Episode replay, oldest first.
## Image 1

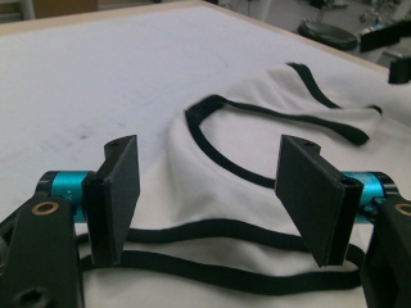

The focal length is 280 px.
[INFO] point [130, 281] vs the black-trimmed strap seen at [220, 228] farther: black-trimmed strap seen at [220, 228]
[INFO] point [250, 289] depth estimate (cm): 14.4
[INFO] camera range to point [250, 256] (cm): 15.7
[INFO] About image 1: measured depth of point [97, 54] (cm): 31.1
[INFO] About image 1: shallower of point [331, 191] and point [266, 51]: point [331, 191]
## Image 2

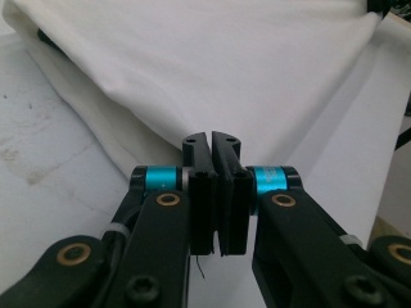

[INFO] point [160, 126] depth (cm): 12.3
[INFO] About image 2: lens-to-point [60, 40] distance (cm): 14.6
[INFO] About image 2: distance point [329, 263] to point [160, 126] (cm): 8.8
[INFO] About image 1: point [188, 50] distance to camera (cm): 37.2
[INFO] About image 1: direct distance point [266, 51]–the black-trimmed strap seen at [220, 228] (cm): 33.8
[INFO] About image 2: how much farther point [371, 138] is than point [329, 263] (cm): 15.9
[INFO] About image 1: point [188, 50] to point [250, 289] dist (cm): 31.1
